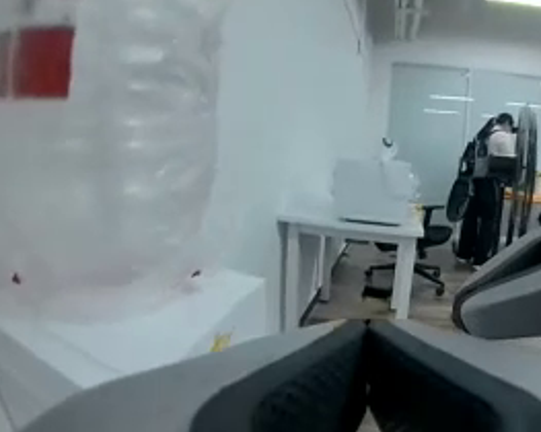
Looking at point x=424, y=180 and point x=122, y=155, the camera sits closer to point x=122, y=155.
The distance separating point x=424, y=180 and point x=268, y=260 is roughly three hundred sixteen centimetres.
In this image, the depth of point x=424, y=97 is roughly three hundred fifty-three centimetres.
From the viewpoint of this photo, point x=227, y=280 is forty-nine centimetres away.
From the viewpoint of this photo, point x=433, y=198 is three hundred seventy centimetres away.
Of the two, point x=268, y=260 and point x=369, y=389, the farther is point x=268, y=260.
